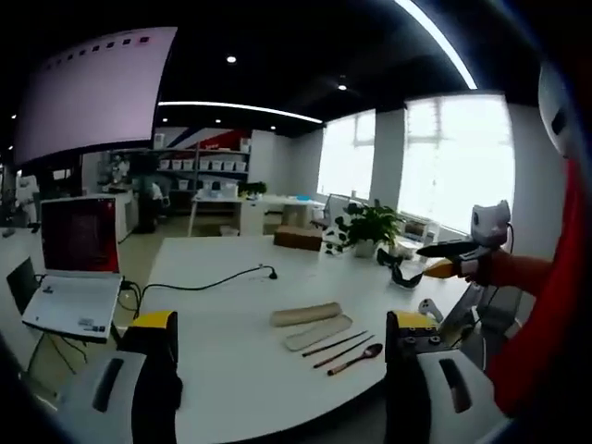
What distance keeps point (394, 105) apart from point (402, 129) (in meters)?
0.502

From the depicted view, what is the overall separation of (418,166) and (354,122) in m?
1.939

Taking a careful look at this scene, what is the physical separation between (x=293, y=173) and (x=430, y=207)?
460.4cm

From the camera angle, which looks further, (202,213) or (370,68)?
(202,213)

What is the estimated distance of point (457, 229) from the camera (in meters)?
1.763

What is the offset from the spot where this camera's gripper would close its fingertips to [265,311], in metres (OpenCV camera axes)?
(-0.078, 0.238, 0.477)

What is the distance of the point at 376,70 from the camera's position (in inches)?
79.99

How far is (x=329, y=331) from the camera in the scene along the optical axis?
0.522m

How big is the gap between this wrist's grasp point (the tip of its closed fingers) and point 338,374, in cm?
41.2

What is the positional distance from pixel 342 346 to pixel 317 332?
90 millimetres

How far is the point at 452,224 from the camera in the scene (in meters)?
1.842

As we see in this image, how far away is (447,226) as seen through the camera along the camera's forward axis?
1923 millimetres

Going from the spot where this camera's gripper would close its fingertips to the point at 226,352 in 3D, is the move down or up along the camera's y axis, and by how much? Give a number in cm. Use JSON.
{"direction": "down", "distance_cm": 27.7}

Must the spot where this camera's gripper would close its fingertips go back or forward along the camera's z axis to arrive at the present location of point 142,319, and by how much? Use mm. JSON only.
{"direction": "back", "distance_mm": 48}

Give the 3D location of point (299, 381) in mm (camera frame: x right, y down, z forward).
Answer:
(23, 361, 342)

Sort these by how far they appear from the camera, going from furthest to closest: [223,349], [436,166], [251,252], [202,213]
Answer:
[202,213]
[436,166]
[251,252]
[223,349]

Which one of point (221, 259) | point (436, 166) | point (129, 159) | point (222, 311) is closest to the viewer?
point (222, 311)

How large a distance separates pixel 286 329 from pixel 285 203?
335.5 cm

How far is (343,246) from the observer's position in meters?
1.114

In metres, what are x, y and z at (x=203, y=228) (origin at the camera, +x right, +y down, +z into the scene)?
(-1.854, 0.080, 3.979)

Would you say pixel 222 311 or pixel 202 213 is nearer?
pixel 222 311

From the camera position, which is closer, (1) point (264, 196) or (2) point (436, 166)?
(2) point (436, 166)

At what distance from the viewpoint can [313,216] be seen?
12.572ft

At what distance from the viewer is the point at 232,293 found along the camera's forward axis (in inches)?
26.59

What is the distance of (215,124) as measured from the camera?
5331mm

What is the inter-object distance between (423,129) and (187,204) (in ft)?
19.792

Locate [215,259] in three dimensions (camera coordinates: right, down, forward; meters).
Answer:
(-0.373, 0.179, 0.939)
